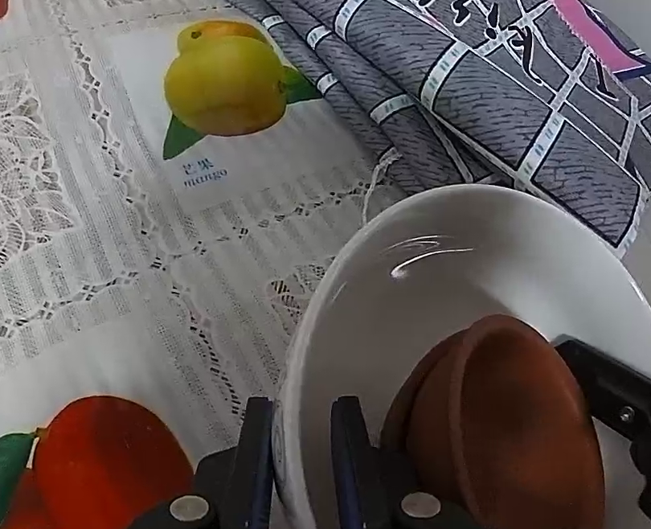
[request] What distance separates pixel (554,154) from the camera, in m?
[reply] 0.149 m
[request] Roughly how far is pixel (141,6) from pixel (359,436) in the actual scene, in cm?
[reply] 21.7 cm
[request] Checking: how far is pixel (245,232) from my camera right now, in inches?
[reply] 6.5 in
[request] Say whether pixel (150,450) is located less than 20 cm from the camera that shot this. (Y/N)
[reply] Y
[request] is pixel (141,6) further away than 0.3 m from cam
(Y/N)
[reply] N
